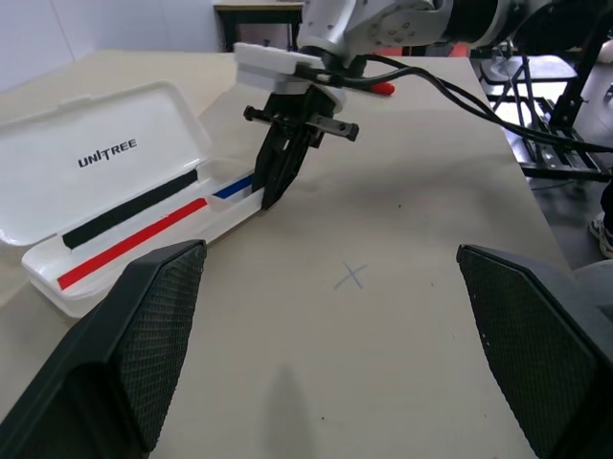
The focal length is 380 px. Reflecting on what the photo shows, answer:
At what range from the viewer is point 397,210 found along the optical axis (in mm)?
298

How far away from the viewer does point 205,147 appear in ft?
1.19

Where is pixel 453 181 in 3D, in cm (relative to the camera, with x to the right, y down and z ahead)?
(12.9, -4.3, 33.3)

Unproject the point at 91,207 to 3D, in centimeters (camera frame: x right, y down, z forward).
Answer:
(-16.5, -1.8, 28.9)

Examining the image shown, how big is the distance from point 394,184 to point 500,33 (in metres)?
0.14

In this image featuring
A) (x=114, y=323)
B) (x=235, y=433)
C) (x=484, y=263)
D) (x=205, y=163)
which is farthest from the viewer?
(x=205, y=163)

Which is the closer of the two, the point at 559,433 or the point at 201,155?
the point at 559,433

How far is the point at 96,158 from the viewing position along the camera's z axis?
0.30 metres

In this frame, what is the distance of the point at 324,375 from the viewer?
18.9cm

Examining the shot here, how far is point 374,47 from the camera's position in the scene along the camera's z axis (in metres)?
0.29

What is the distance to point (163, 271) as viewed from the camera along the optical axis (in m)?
0.07

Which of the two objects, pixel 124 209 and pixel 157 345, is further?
pixel 124 209

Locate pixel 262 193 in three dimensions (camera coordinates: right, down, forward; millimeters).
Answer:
(-34, -29, 299)

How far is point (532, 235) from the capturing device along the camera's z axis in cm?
27.3

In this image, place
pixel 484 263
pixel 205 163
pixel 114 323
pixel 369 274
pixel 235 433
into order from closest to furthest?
1. pixel 114 323
2. pixel 484 263
3. pixel 235 433
4. pixel 369 274
5. pixel 205 163

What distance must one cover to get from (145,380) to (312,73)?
235 mm

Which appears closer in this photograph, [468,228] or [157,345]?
[157,345]

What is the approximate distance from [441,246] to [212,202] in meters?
0.18

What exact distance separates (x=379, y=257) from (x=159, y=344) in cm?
19.9

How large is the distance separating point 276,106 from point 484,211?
181 millimetres

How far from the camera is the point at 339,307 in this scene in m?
0.22

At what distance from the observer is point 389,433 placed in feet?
0.55

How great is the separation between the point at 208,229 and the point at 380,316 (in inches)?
5.10
